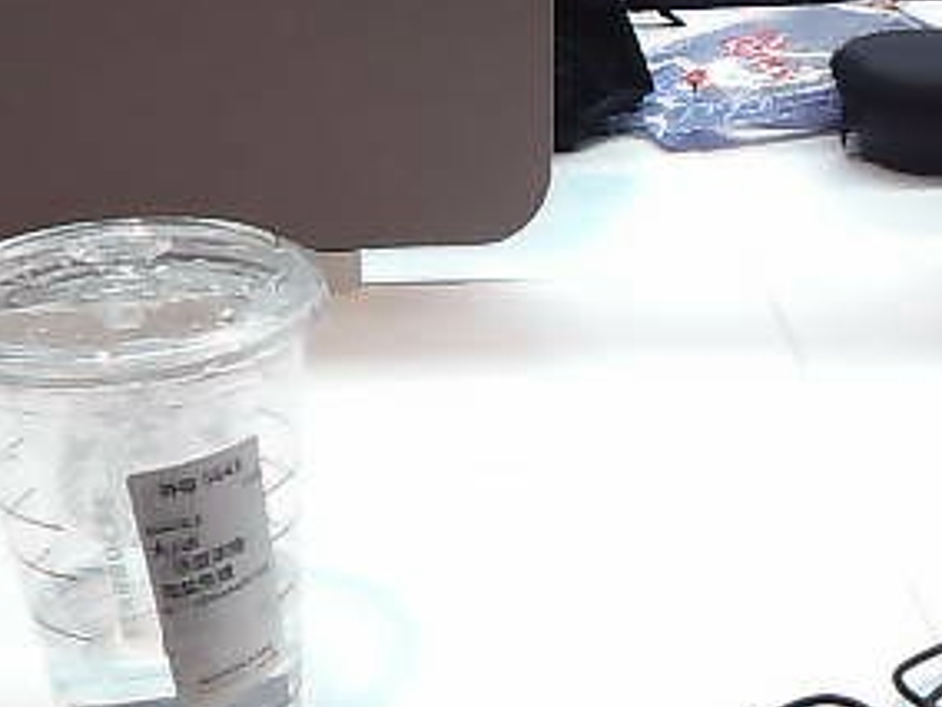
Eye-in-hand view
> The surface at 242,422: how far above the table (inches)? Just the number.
3.8
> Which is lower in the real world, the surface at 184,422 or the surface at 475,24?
surface at 184,422
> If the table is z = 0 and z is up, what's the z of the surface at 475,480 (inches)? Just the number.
0.0
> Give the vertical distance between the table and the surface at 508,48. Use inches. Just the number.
4.4
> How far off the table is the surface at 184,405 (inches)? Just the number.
4.1
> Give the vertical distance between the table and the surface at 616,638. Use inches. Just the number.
0.0
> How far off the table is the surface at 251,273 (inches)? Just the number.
4.9
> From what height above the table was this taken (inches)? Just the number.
9.1
